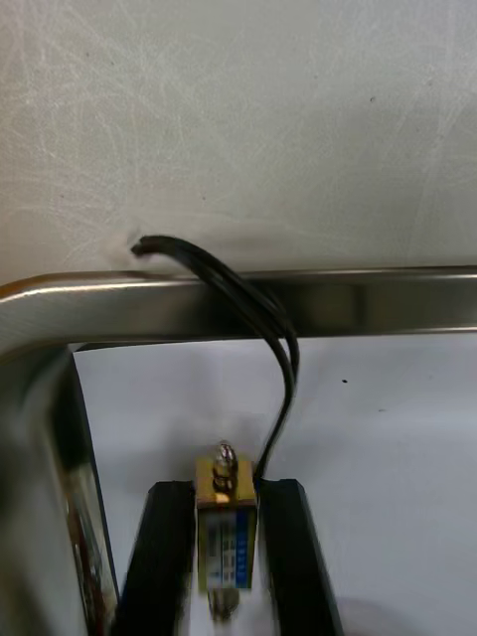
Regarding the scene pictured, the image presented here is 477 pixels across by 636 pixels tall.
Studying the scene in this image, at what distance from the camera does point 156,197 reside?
8.7 centimetres

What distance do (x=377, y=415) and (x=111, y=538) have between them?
0.08 metres

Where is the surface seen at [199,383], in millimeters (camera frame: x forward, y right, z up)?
(100, -8, -19)

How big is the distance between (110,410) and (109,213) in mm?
50

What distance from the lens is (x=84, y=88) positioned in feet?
0.26

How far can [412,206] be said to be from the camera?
9.1 cm

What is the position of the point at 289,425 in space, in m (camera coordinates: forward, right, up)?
(0.106, 0.016, -0.032)

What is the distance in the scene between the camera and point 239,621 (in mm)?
127

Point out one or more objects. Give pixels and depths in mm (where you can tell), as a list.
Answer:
- tray (348,299): 78 mm
- black cable (290,383)

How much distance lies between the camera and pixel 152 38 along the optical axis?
3.06 inches

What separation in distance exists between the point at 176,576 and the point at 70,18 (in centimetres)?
11.0

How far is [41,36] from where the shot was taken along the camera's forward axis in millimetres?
77

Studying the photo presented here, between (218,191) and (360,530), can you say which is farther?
(360,530)

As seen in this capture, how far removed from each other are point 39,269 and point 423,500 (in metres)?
0.13

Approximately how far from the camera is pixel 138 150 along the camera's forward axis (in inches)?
3.30

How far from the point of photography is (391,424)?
108mm

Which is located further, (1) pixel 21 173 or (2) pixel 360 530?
(2) pixel 360 530
